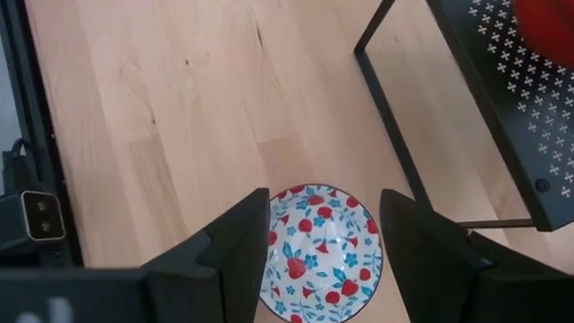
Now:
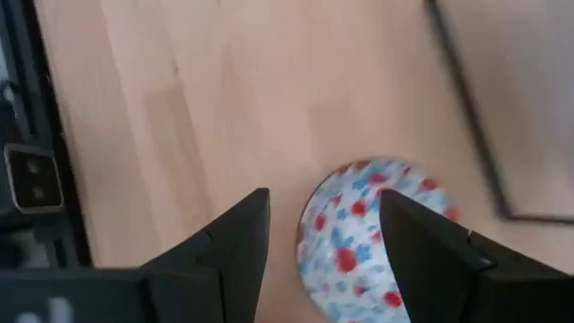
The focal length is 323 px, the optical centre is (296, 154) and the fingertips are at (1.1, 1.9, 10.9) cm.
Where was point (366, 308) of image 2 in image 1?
[310, 305]
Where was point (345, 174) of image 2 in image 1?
[284, 198]
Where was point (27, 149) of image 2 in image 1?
[37, 192]
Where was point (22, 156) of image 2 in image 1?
[33, 198]
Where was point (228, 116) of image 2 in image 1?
[197, 156]
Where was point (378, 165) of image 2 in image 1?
[313, 190]
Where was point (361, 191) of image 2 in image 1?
[305, 211]
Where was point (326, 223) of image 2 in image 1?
[277, 239]
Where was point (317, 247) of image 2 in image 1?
[269, 258]
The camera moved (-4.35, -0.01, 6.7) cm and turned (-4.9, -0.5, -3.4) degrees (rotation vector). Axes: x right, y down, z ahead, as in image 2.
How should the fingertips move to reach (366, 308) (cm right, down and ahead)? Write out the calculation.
In image 1: (310, 305)
Lens distortion: small
Corrected for the turn = (310, 305) rotated by (4.9, 0.5, 3.4) degrees = (304, 273)
Parallax in x = 304 − 366 = -62 px
Pixels from centre = 304 − 296 = 8 px
Depth = (focal length × move right − pixels from centre × move ahead) / parallax = (323 × (-4.35) − 8 × 6.7) / (-62) = (-1405.05 − 53.6) / (-62) = -1458.65 / (-62) = 23.5 cm
Right of the camera = (x − centre x) × depth / focal length = (366 − 296) × 23.5 / 323 = 5.1 cm
Down from the camera = (y − centre y) × depth / focal length = (308 − 154) × 23.5 / 323 = 11.2 cm
From the fingertips = (right, down, depth) − fingertips = (5.1, 11.2, 23.5) − (1.1, 1.9, 10.9) = (4.0, 9.3, 12.6) cm
Between the fingers? no
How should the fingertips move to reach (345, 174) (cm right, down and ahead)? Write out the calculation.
In image 1: (284, 198)
Lens distortion: small
Corrected for the turn = (284, 198) rotated by (4.9, 0.5, 3.4) degrees = (285, 169)
Parallax in x = 285 − 345 = -60 px
Pixels from centre = 285 − 296 = -11 px
Depth = (focal length × move right − pixels from centre × move ahead) / parallax = (323 × (-4.35) − (-11) × 6.7) / (-60) = (-1405.05 − (-73.7)) / (-60) = -1331.35 / (-60) = 22.2 cm
Right of the camera = (x − centre x) × depth / focal length = (345 − 296) × 22.2 / 323 = 3.4 cm
Down from the camera = (y − centre y) × depth / focal length = (174 − 154) × 22.2 / 323 = 1.4 cm
From the fingertips = (right, down, depth) − fingertips = (3.4, 1.4, 22.2) − (1.1, 1.9, 10.9) = (2.3, -0.5, 11.3) cm
Between the fingers? no
